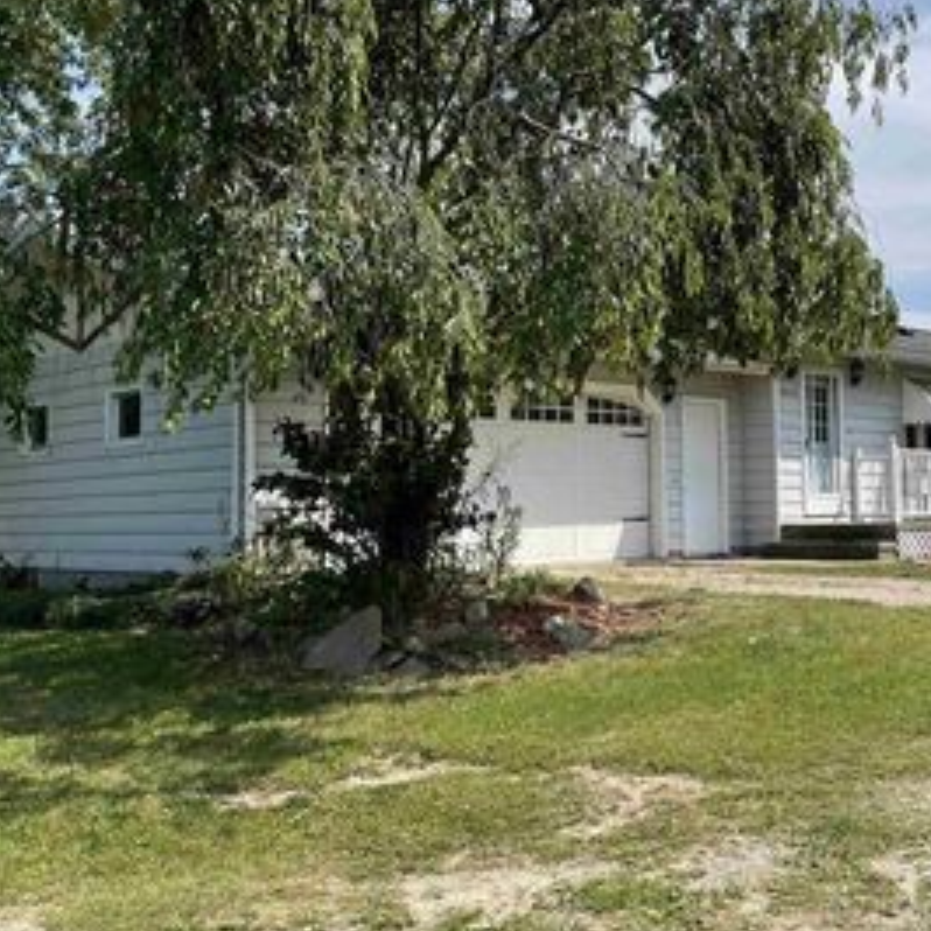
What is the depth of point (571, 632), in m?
11.211
